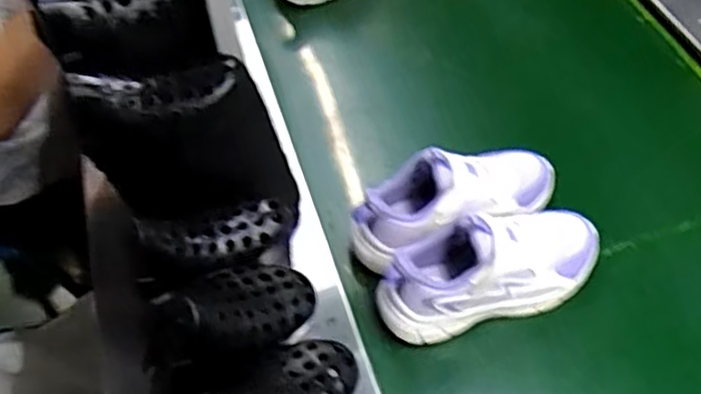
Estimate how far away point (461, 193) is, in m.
0.688
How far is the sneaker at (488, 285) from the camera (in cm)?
68.9
